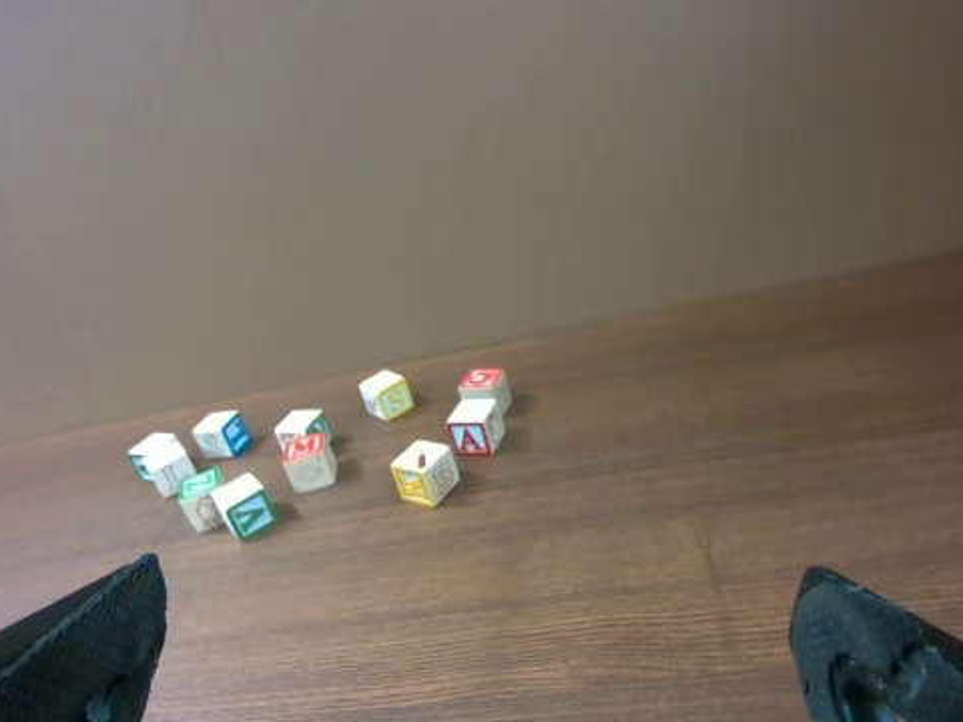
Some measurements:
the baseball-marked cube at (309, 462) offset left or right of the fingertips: left by 12.6 centimeters
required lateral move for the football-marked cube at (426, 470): left
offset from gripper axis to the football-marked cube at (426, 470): left by 3.6 centimeters, then down by 16.7 centimeters
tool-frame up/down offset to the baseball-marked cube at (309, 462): down by 19.4 centimeters
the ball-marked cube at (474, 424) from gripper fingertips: 36.3 centimeters
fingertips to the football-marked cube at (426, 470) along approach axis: 27.8 centimeters
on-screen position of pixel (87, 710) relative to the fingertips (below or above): below
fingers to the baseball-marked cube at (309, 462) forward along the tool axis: 32.7 centimeters
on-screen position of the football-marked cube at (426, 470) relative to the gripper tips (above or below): above
